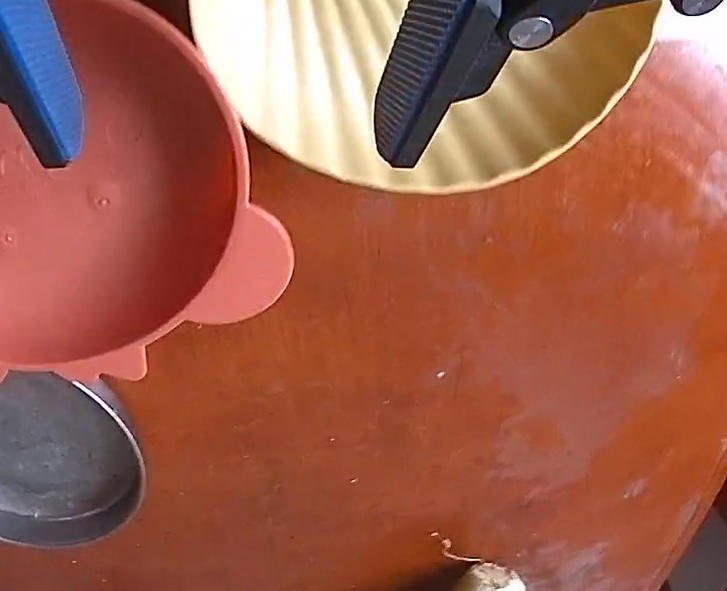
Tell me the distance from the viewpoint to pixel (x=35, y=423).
25.6 cm
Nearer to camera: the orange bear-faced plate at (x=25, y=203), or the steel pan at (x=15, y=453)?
the orange bear-faced plate
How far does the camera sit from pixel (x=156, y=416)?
26.3 cm
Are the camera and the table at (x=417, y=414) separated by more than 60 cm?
no
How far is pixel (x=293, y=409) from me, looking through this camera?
27.1 cm
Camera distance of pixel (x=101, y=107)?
17.9 cm
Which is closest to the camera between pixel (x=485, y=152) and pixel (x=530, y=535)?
pixel (x=485, y=152)
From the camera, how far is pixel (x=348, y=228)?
22.5 cm
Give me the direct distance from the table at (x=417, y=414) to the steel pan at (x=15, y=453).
19.8 cm
